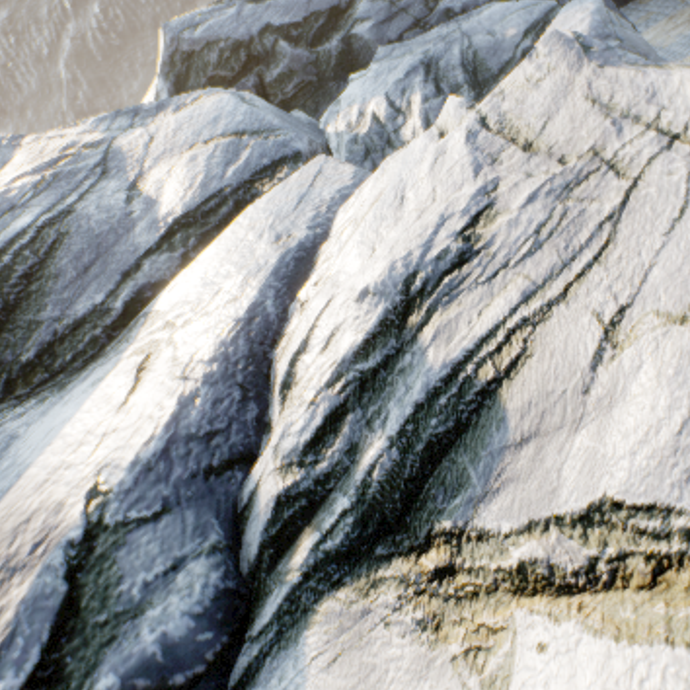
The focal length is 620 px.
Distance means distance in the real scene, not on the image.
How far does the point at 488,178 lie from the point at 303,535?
9.09 feet

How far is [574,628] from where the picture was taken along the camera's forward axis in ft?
8.39

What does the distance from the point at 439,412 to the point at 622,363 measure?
3.83ft

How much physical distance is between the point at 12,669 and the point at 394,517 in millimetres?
2445

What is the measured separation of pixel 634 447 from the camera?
8.74 ft

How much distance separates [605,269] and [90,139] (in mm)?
12468

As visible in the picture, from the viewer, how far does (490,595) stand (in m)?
3.14

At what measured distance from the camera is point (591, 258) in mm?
3404

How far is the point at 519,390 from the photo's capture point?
11.3 ft

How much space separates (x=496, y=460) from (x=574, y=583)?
2.59ft

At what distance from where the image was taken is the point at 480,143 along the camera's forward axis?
184 inches

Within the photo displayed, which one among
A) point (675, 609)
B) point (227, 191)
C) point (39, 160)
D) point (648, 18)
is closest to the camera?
point (675, 609)

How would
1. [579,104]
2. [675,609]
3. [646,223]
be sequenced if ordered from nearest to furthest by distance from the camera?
[675,609] < [646,223] < [579,104]

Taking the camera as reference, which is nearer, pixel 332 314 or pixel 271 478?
pixel 271 478

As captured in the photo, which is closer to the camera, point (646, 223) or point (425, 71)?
point (646, 223)

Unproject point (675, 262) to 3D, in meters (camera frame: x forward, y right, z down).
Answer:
(2.94, 1.67, -0.42)

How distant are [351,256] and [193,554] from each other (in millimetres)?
2537

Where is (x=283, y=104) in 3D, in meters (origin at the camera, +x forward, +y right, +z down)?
(17.43, -1.66, -6.81)

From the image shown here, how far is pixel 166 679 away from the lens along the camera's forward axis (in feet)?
13.4

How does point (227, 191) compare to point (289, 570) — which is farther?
point (227, 191)

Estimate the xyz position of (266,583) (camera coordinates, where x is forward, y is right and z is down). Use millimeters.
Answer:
(4424, -499, 1588)

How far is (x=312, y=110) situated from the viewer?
672 inches

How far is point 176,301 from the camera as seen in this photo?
7765 mm
